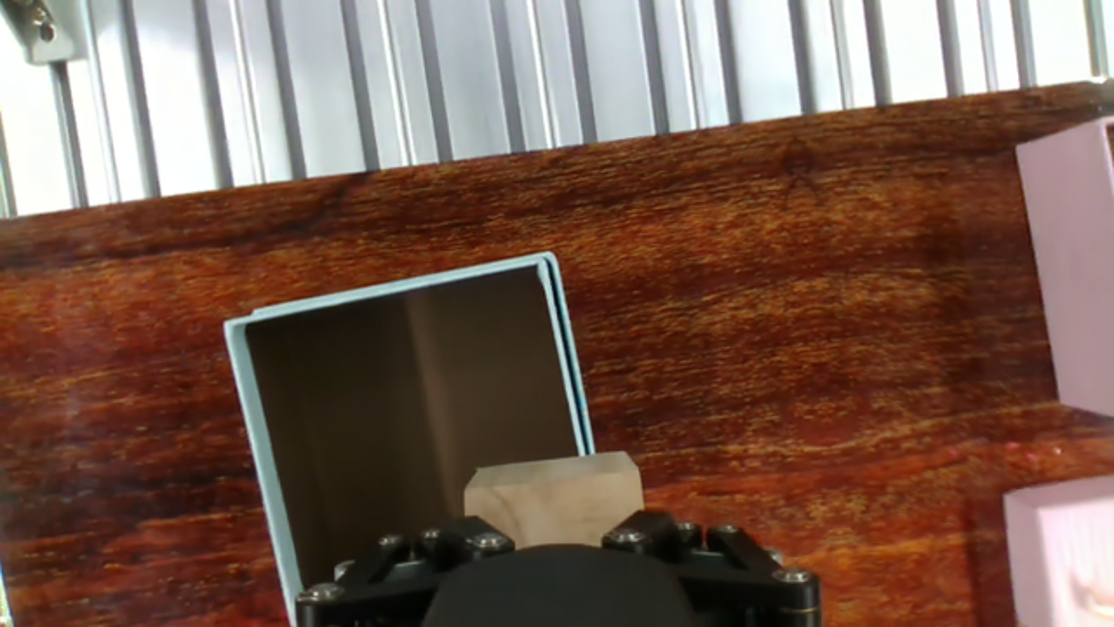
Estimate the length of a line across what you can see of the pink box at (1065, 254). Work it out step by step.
Physical size: about 14.8 cm
Edge pixels: (1065, 131), (1065, 403)
Size in the image = 403 - 131 = 272 px
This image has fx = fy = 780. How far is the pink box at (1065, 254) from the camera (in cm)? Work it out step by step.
Distance from the camera = focal length * physical size / size in the image = 780 * 14.8 / 272 = 42.4 cm
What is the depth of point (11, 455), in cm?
43.9
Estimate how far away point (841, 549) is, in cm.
44.3
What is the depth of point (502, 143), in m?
0.434
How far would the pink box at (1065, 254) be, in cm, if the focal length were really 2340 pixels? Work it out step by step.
Distance from the camera = focal length * physical size / size in the image = 2340 * 14.8 / 272 = 127.3 cm
